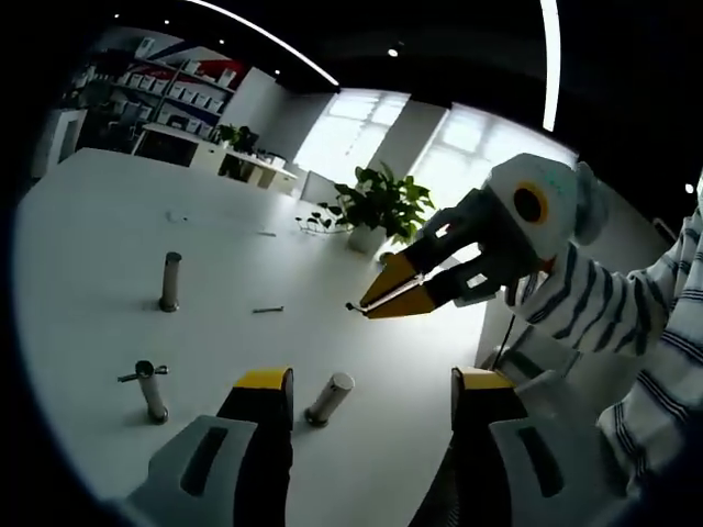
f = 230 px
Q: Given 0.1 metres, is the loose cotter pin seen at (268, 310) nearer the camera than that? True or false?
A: False.
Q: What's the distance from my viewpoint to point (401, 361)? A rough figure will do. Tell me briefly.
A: Point (401, 361) has a depth from the camera of 0.36 metres.
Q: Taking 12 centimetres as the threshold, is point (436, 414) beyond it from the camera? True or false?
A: True.
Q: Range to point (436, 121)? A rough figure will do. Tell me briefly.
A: In this image, the depth of point (436, 121) is roughly 2.46 metres.
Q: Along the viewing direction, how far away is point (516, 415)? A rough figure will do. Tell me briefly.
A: The estimated depth of point (516, 415) from the camera is 0.06 metres.
